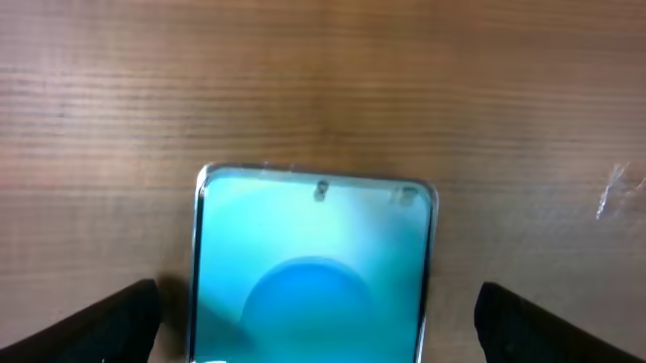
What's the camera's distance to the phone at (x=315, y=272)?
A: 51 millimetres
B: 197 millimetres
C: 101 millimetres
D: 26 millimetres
C: 101 millimetres
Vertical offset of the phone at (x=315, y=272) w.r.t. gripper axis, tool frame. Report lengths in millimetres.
3 millimetres up
